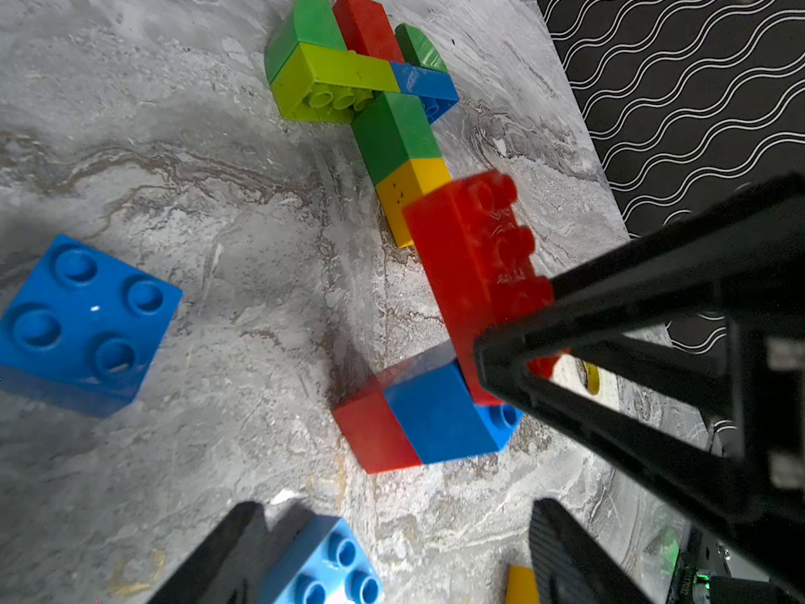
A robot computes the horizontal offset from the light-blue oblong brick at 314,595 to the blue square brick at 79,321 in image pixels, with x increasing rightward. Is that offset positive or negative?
negative
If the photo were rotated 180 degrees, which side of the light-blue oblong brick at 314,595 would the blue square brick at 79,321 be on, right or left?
right
